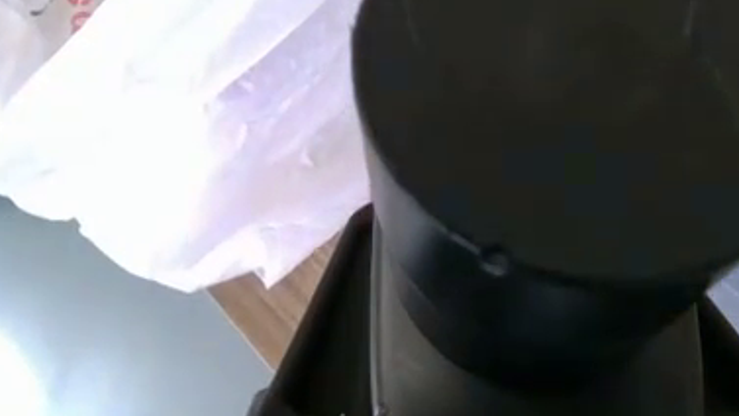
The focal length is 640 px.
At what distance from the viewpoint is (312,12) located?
0.676 ft

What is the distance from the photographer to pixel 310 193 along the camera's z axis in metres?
0.258

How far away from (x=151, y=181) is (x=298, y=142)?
0.059 m

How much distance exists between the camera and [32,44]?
1.009ft

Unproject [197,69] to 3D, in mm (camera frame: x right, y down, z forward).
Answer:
(-54, -44, 213)

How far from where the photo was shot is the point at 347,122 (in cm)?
24.7

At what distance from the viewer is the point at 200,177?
254 mm

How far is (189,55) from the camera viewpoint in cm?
20.9

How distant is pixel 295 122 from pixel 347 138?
0.071 ft

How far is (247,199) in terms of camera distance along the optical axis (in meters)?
0.259

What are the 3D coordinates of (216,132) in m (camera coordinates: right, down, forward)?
(-0.054, -0.027, 0.237)

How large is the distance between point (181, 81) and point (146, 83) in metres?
0.012

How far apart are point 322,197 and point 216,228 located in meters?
0.045

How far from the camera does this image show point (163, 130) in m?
0.233

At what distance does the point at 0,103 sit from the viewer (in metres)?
0.299

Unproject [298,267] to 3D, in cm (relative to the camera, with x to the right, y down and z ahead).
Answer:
(-3.0, 2.7, 28.8)
